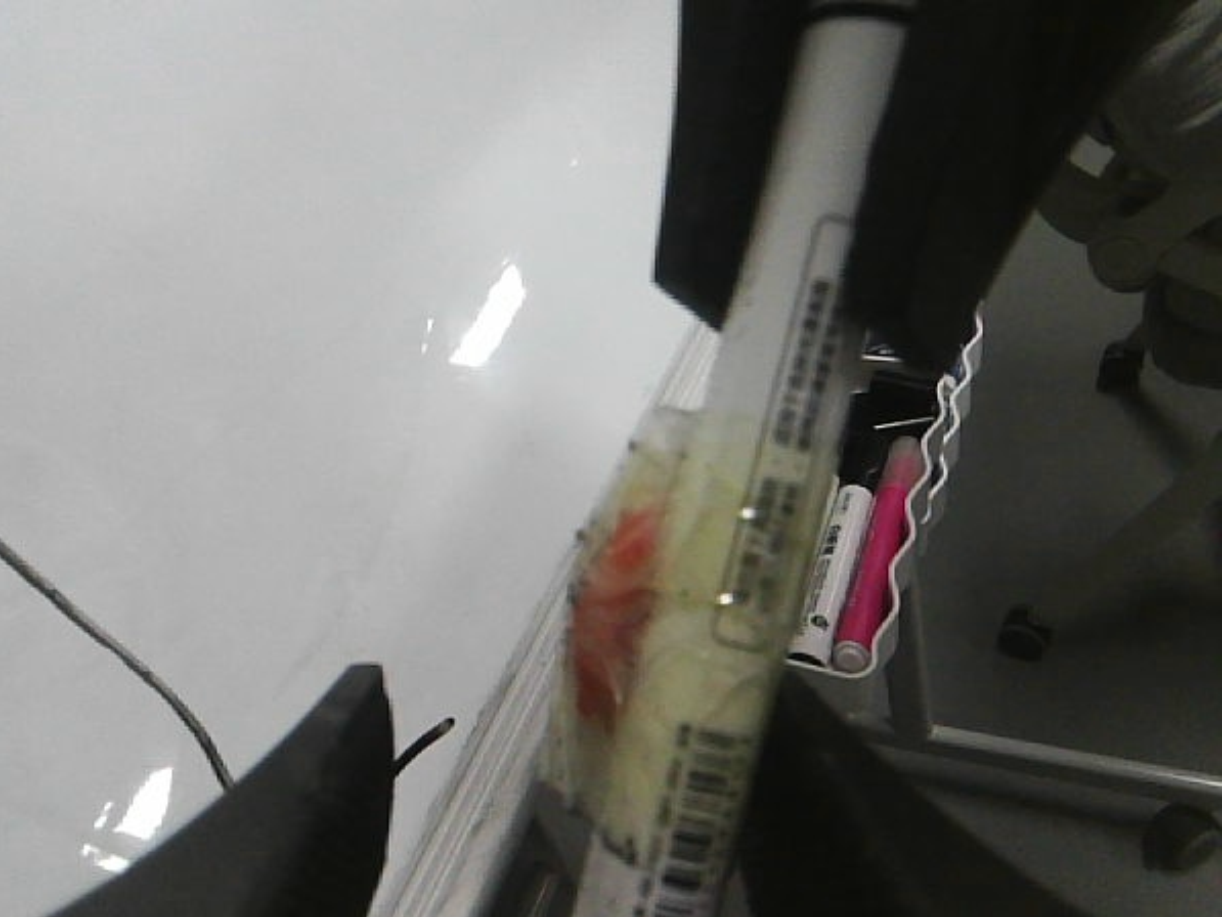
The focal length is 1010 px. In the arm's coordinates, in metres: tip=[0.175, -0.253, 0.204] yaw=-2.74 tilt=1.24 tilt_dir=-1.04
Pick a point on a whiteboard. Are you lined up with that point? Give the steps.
Whiteboard: pixel (220, 308)
Going straight down, the gripper lands at: (573, 753)
Gap right in the image ≈ -0.094 m
Gap up in the image ≈ 0.149 m
Image right, in the arm's axes = (cos(yaw), sin(yaw)) = (cos(-2.74), sin(-2.74)) = (-0.920, -0.391)
Image up, in the arm's axes = (-sin(yaw), cos(yaw)) = (0.391, -0.920)
Move = gap right × image right + gap up × image up = -0.094 × (-0.920, -0.391) + 0.149 × (0.391, -0.920) = (0.145, -0.100) m
Goal = tip + move = (0.175, -0.253) + (0.145, -0.100) = (0.320, -0.353) m
Distance to move = √(0.145² + (-0.100)²) = 0.176 m
Lined up (within 0.02 m)? 0.176 ≥ 0.02, so no
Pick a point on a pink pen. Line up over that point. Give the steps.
Pink pen: pixel (875, 553)
Going straight down, the gripper lands at: (573, 753)
Gap right in the image ≈ 0.057 m
Gap up in the image ≈ 0.240 m
Image right, in the arm's axes = (cos(yaw), sin(yaw)) = (cos(-2.74), sin(-2.74)) = (-0.920, -0.391)
Image up, in the arm's axes = (-sin(yaw), cos(yaw)) = (0.391, -0.920)
Move = gap right × image right + gap up × image up = 0.057 × (-0.920, -0.391) + 0.240 × (0.391, -0.920) = (0.041, -0.243) m
Goal = tip + move = (0.175, -0.253) + (0.041, -0.243) = (0.216, -0.496) m
Distance to move = √(0.041² + (-0.243)²) = 0.246 m
Lined up before the move (within 0.02 m)? 0.246 ≥ 0.02, so no
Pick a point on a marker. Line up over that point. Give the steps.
Marker: pixel (836, 576)
Going straight down, the gripper lands at: (573, 753)
Gap right in the image ≈ 0.038 m
Gap up in the image ≈ 0.230 m
Image right, in the arm's axes = (cos(yaw), sin(yaw)) = (cos(-2.74), sin(-2.74)) = (-0.920, -0.391)
Image up, in the arm's axes = (-sin(yaw), cos(yaw)) = (0.391, -0.920)
Move = gap right × image right + gap up × image up = 0.038 × (-0.920, -0.391) + 0.230 × (0.391, -0.920) = (0.055, -0.226) m
Goal = tip + move = (0.175, -0.253) + (0.055, -0.226) = (0.230, -0.479) m
Distance to move = √(0.055² + (-0.226)²) = 0.233 m
Lined up before the move (within 0.02 m)? 0.233 ≥ 0.02, so no
